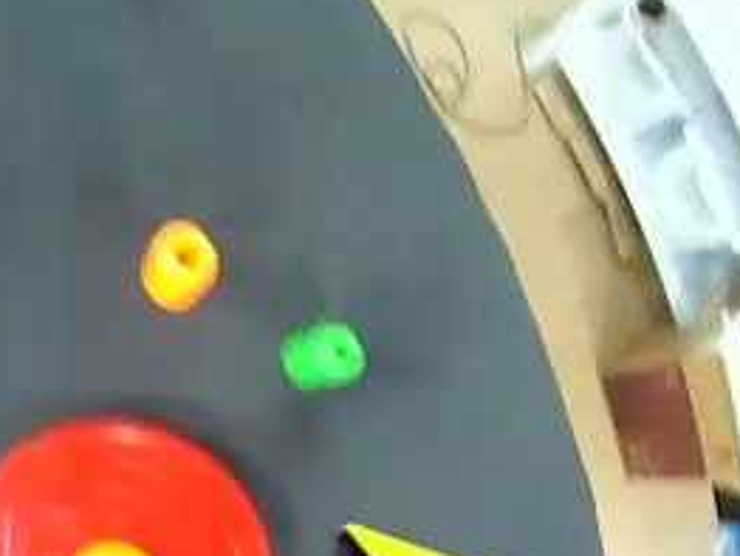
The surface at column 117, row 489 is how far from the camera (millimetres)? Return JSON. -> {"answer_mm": 265}
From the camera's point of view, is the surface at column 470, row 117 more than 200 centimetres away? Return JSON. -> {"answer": false}
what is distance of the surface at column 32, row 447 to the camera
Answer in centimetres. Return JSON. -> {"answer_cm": 25.5}
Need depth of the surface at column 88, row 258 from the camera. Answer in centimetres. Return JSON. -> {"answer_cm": 30.3}
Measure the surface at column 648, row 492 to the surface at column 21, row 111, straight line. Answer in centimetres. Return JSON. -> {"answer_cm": 171.1}
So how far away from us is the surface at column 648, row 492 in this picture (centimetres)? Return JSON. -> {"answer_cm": 149.5}
